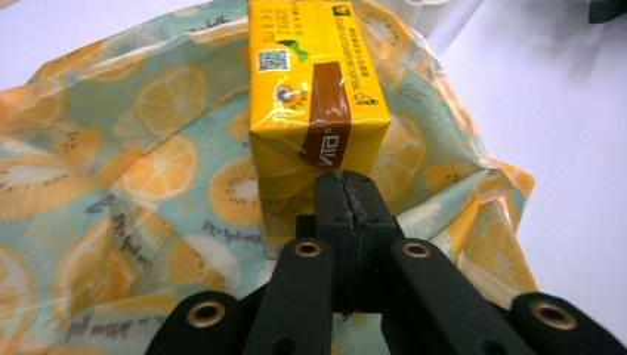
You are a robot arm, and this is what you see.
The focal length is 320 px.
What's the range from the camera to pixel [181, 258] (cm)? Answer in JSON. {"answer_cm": 16.7}
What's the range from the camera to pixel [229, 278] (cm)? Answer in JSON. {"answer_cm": 16.5}
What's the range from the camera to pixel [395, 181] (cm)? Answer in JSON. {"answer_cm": 15.2}
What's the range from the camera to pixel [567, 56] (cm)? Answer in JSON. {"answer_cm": 29.6}
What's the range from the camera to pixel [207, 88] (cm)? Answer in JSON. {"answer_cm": 19.8}
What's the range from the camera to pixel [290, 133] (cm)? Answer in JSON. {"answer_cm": 8.8}
